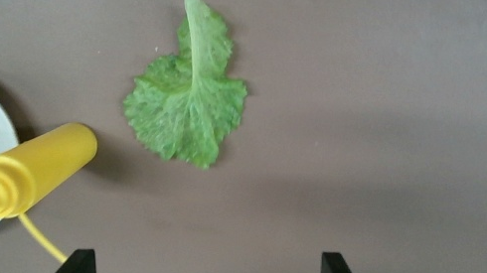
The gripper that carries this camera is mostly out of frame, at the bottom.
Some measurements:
Q: Is the yellow squeeze bottle within a radius of 0.1 metres around the gripper fingertips?
A: no
Q: Teleop check — nudging the hand 0.1 metres forward, would it still be short of the leaf?
A: yes
Q: The leaf, left of the hand or right of it? Answer in a sentence.
A: For alignment with the leaf, the direction of travel is left.
